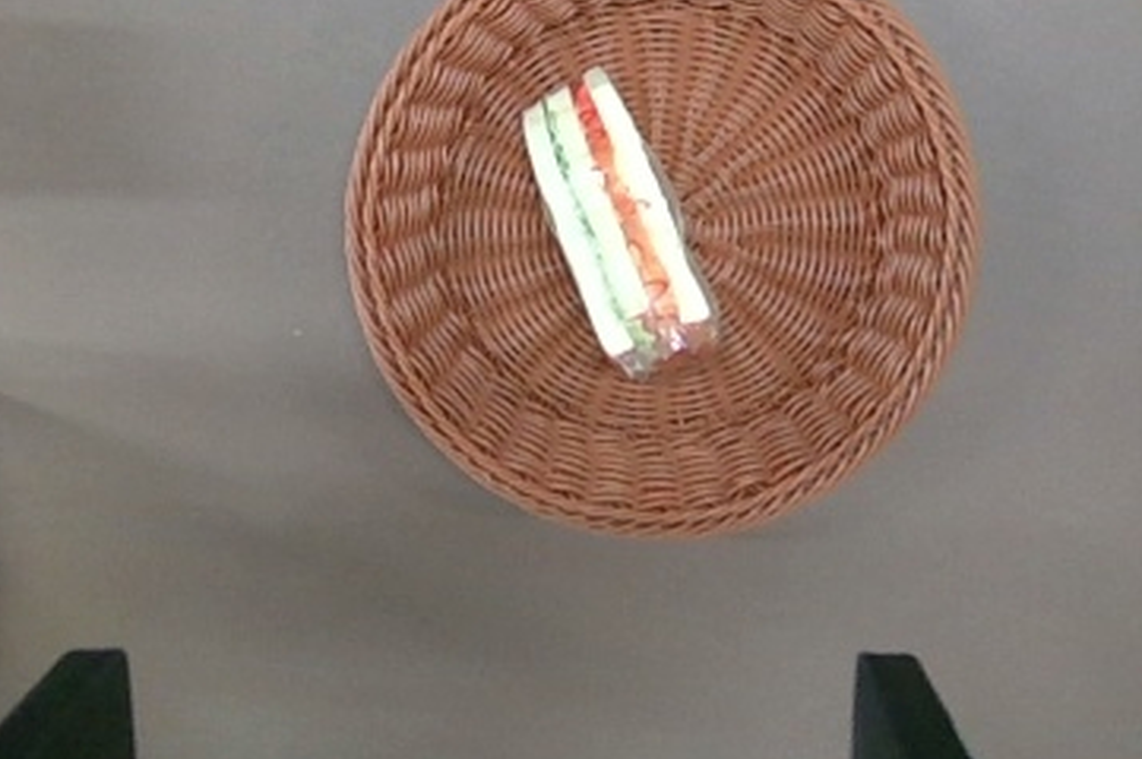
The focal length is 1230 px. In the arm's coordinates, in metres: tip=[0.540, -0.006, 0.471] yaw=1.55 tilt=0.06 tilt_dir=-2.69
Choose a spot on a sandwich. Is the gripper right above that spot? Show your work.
Sandwich: pixel (618, 226)
Spot straight below the gripper: (584, 309)
Error right in the image ≈ 0.014 m
Error up in the image ≈ 0.033 m
Image right, in the arm's axes = (cos(yaw), sin(yaw)) = (cos(1.55), sin(1.55)) = (0.021, 1.000)
Image up, in the arm's axes = (-sin(yaw), cos(yaw)) = (-1.000, 0.021)
Move = error right × image right + error up × image up = 0.014 × (0.021, 1.000) + 0.033 × (-1.000, 0.021) = (-0.033, 0.015) m
New position = tip + move = (0.540, -0.006) + (-0.033, 0.015) = (0.507, 0.009) m
Length of the move = √((-0.033)² + 0.015²) = 0.036 m
Lined up (within 0.02 m)? 0.036 ≥ 0.02, so no
